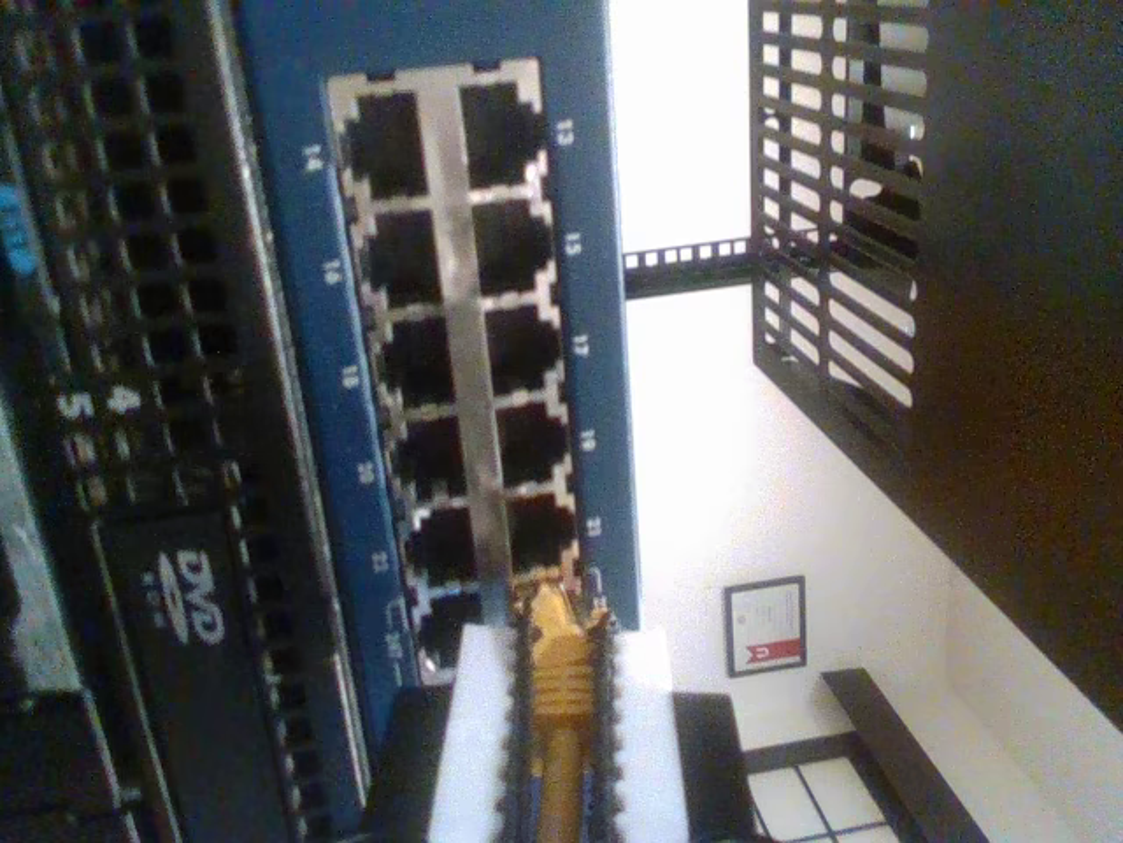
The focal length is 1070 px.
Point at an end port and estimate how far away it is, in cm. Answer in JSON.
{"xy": [504, 130], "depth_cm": 13.2}
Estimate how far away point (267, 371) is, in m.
0.127
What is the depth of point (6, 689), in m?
0.131
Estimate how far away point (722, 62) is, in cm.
254.1
